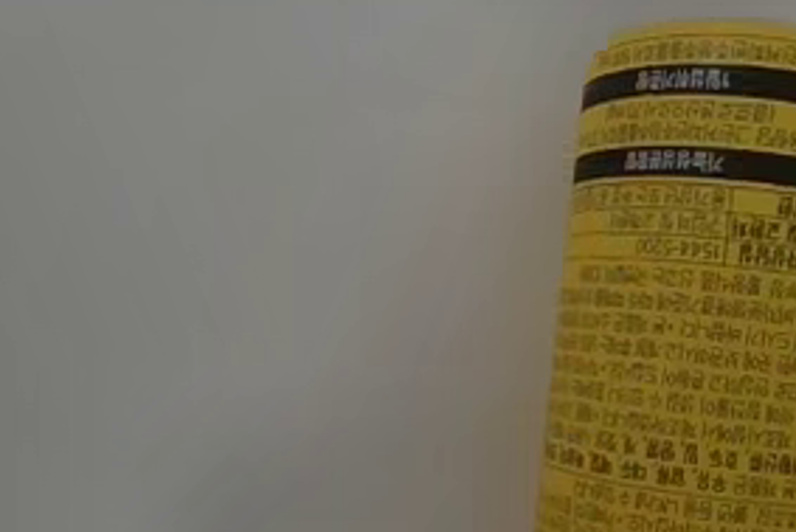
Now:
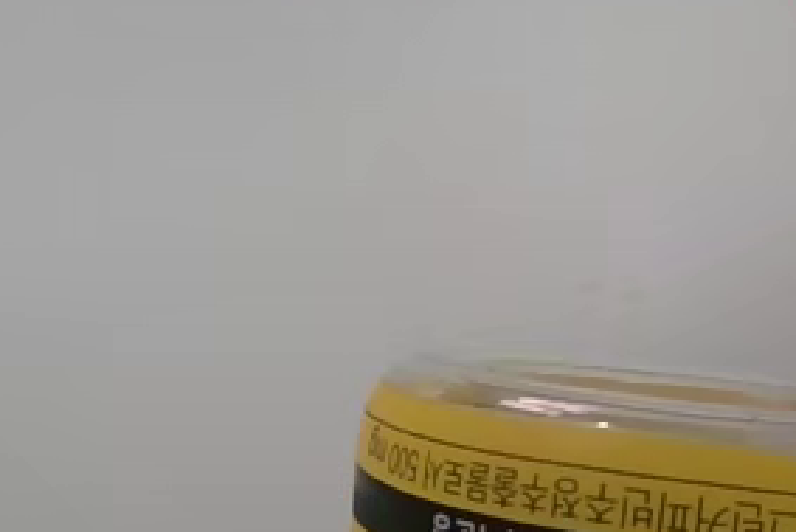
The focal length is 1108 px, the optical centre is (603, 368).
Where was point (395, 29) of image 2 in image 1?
out of view
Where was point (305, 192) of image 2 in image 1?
out of view
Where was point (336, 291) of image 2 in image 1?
out of view
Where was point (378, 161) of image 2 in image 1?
out of view
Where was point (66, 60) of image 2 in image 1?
out of view
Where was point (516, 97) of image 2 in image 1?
out of view
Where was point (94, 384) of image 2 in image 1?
out of view
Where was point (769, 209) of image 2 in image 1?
out of view
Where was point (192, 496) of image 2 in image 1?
out of view
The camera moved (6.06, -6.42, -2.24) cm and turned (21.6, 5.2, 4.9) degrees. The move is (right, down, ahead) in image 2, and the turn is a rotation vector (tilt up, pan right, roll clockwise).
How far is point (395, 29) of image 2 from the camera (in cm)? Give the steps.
In image 1: out of view, so can't triangulate
Depth ≈ 34.8 cm
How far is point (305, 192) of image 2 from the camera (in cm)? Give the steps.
In image 1: out of view, so can't triangulate
Depth ≈ 31.9 cm
